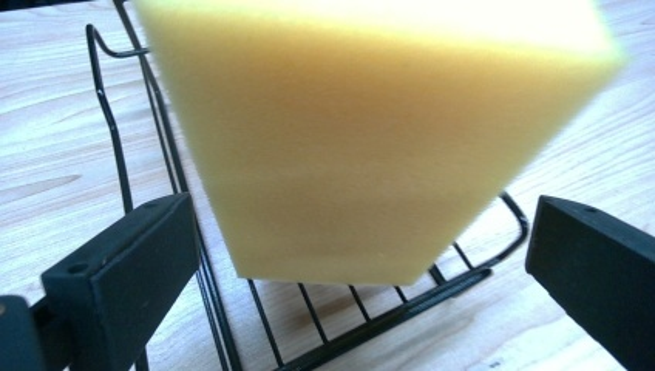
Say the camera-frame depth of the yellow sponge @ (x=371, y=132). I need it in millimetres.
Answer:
60
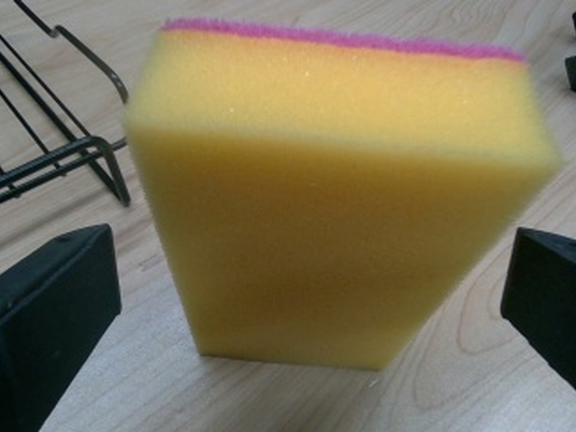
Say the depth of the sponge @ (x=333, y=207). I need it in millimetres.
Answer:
71
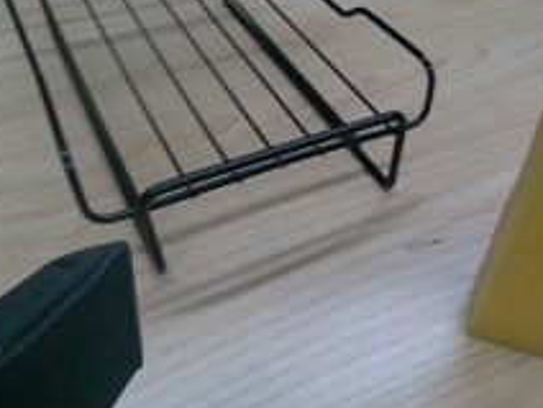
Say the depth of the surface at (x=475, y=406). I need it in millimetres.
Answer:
180
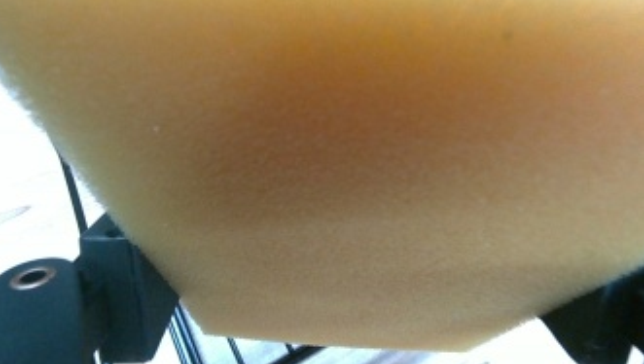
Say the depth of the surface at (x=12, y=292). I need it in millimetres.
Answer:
59
